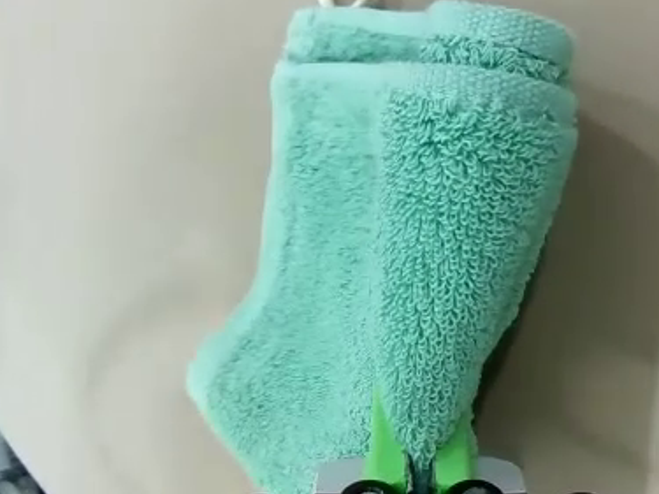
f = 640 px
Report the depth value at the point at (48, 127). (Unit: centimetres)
49.9
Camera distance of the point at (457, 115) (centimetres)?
11.6
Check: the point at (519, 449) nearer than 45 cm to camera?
yes
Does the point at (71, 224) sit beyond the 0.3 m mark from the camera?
yes
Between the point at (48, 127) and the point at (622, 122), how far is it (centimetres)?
47.0
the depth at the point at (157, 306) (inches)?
14.6
